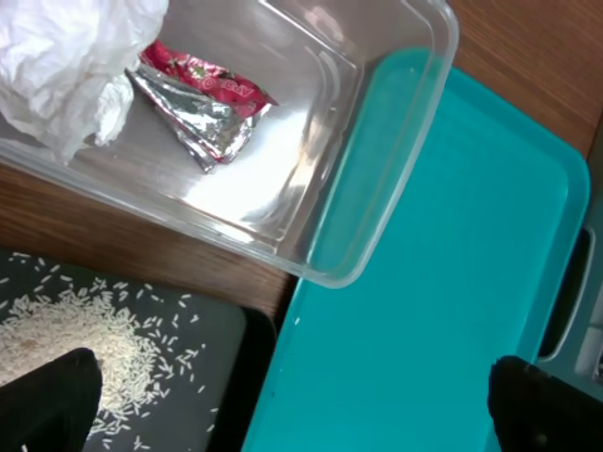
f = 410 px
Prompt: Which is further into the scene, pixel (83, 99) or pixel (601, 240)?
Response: Pixel (601, 240).

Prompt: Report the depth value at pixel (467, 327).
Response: 41.8 centimeters.

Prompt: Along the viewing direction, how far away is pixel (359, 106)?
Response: 33.5 centimeters.

